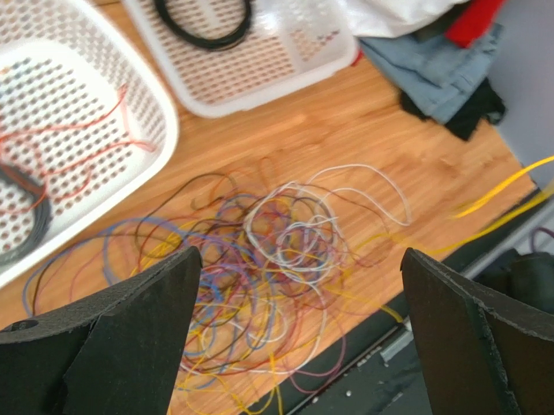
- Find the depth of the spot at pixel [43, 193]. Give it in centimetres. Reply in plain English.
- About 42.7 centimeters from the camera.
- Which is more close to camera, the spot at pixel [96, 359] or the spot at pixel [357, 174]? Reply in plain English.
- Closer: the spot at pixel [96, 359]
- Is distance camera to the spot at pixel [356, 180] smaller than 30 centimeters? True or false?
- false
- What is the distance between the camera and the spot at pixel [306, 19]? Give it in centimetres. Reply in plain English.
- Close to 55.2 centimeters.
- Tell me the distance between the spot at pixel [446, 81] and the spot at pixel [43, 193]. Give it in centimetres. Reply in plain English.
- About 60.7 centimeters, straight-line.
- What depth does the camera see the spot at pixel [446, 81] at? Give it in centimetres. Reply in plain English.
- About 61.3 centimeters from the camera.
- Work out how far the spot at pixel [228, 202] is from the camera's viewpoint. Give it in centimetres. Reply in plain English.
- Depth: 49.4 centimeters.
